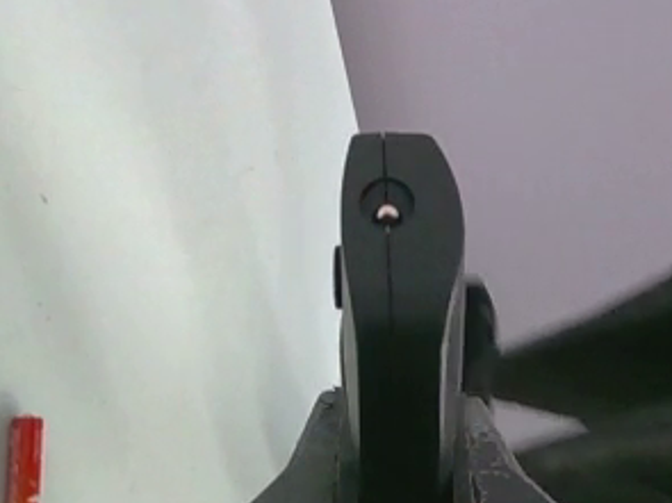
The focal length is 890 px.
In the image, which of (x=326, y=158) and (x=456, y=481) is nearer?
(x=456, y=481)

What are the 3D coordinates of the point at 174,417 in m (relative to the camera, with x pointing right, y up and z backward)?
(-0.073, -0.076, -0.411)

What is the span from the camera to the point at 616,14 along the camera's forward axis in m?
0.666

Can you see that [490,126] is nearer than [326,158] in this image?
No

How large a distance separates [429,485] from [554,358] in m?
0.182

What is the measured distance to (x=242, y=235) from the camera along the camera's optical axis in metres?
0.496

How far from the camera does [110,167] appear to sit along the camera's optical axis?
1.273ft

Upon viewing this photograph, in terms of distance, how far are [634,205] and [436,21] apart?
0.220 m

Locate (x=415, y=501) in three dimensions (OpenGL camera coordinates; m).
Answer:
(0.009, -0.027, -0.096)

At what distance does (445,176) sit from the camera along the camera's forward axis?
0.101m

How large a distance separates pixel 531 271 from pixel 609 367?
0.503 m

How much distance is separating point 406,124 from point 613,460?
545 mm

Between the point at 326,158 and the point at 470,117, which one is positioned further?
the point at 470,117

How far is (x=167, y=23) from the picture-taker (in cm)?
44.5

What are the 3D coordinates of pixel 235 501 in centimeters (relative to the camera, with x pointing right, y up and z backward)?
(-5.0, -12.7, -45.4)

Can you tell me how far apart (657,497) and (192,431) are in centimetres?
24.7

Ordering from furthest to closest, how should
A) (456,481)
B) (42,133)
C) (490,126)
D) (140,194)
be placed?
(490,126)
(140,194)
(42,133)
(456,481)

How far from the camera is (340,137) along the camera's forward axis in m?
0.664

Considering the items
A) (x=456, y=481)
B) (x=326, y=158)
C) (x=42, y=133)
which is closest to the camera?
(x=456, y=481)

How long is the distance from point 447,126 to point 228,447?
1.246ft

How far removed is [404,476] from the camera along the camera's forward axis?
0.312 feet

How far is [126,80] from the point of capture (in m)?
0.407

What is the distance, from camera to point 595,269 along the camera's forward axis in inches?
29.29
